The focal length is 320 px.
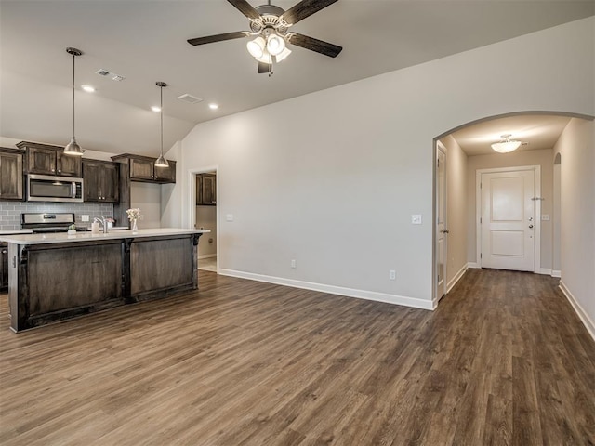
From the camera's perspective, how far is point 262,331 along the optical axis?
3357mm

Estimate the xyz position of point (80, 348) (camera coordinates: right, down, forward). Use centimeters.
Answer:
(-200, 116, 291)

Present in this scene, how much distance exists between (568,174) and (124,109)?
7258 millimetres

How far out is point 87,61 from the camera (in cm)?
399

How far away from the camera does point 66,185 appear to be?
5.91 metres

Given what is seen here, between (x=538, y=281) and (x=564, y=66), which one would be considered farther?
(x=538, y=281)

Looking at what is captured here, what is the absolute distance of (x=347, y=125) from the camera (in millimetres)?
4715

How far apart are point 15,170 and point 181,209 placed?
2.86 metres

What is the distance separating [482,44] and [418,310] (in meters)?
3.24

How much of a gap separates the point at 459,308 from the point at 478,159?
15.2ft

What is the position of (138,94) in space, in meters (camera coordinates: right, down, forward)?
(-2.58, -2.08, 5.11)

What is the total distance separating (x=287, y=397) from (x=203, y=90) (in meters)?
4.52

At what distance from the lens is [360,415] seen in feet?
6.51

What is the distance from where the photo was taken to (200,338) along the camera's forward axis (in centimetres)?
315

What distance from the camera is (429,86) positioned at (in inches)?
159

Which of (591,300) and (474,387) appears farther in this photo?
(591,300)

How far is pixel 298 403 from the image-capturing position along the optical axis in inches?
82.9

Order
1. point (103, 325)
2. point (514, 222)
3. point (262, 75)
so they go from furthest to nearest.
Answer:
point (514, 222), point (262, 75), point (103, 325)

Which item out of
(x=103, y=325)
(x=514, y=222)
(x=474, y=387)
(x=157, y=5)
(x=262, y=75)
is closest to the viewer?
(x=474, y=387)

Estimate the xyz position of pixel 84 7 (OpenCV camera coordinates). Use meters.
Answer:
(-1.99, -2.01, 2.95)

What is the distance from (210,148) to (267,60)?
4045 mm

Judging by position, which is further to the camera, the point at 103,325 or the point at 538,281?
the point at 538,281

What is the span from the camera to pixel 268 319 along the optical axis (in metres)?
3.73
